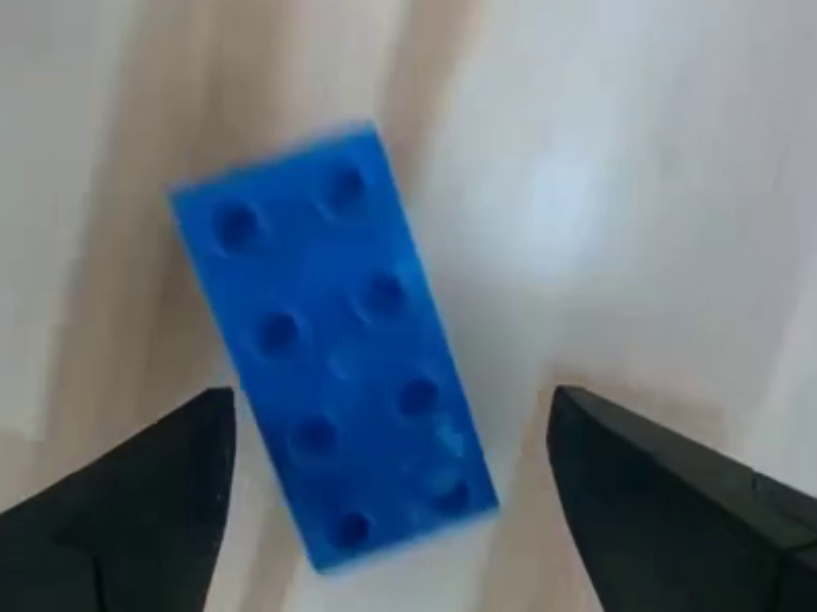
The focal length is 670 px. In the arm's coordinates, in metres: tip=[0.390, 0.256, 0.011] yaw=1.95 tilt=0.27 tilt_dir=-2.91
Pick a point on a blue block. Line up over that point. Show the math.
Blue block: at (334, 342)
Spot straight below the gripper: (396, 417)
Offset right in the image ~ -0.011 m
Offset up in the image ~ 0.014 m
Image right, in the arm's axes = (cos(yaw), sin(yaw)) = (cos(1.95), sin(1.95)) = (-0.370, 0.929)
Image up, in the arm's axes = (-sin(yaw), cos(yaw)) = (-0.929, -0.370)
Move = offset right * image right + offset up * image up = -0.011 * (-0.370, 0.929) + 0.014 * (-0.929, -0.370) = (-0.009, -0.015) m
Goal = tip + move = (0.390, 0.256) + (-0.009, -0.015) = (0.381, 0.241) m
Length of the move = sqrt((-0.009)**2 + (-0.015)**2) = 0.017 m
Already lined up (within 0.02 m)? 0.017 < 0.02, so yes
